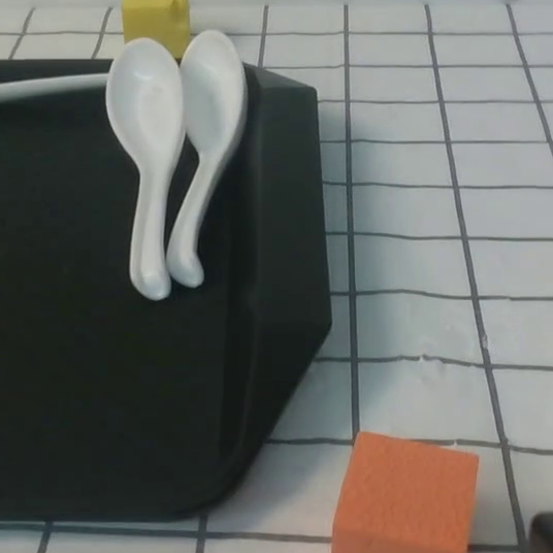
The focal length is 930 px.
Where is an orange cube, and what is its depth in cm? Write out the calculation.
Pixel: (403, 526)
Opposite edges: (335, 517), (469, 542)
Apparent span = √((469 − 335)² + (542 − 517)²) = 136 px
Actual span ≈ 3.3 cm
Distance from the camera = focal length × actual span / apparent span = 930 × 3.3 / 136 = 22.6 cm
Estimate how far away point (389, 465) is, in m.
0.247
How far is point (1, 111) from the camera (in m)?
0.469
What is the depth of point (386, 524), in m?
0.235
